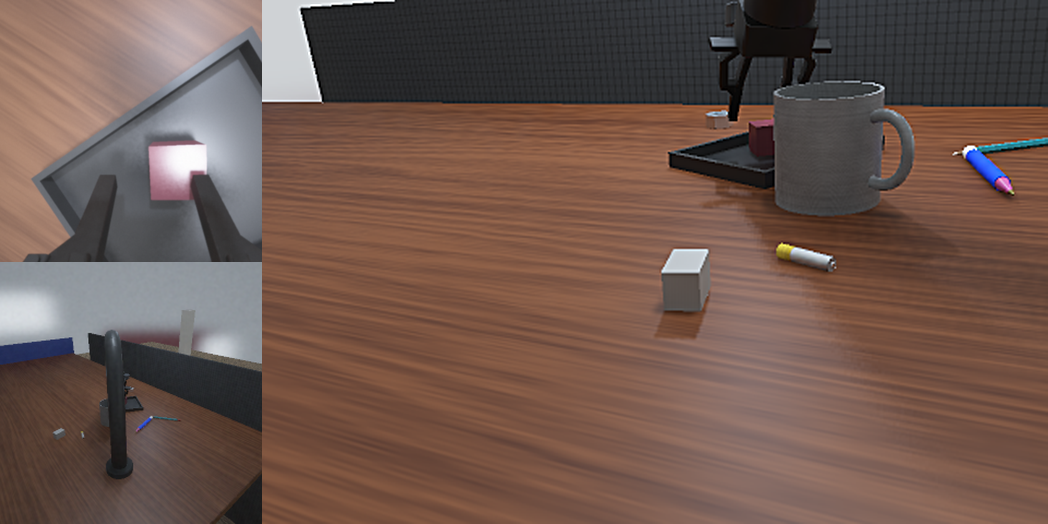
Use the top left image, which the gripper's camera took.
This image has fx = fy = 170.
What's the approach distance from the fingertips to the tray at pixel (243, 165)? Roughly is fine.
around 3 cm
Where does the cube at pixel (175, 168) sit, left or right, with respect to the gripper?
right
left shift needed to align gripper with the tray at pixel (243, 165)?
no
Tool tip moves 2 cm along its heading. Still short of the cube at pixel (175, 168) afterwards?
no
